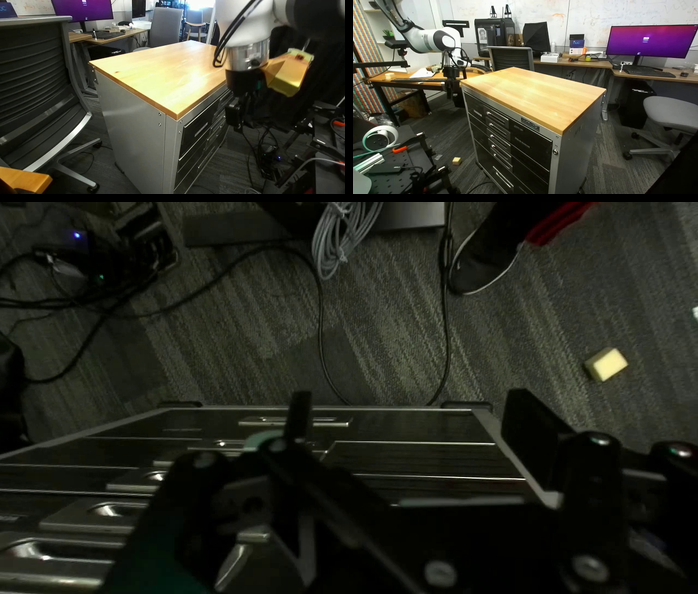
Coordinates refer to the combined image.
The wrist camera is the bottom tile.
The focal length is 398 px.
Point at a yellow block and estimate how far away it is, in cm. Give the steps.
Location: (608, 364)
Endpoints: (597, 352), (612, 375)
Span in the image = √((612 − 597)² + (375 − 352)²) = 27 px
True span ≈ 6.0 cm
Distance = focal length × true span ÷ span in the image = 398 × 6.0 ÷ 27 = 88.4 cm
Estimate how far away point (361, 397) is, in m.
1.028
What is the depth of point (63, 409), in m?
1.194
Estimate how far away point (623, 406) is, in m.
0.928
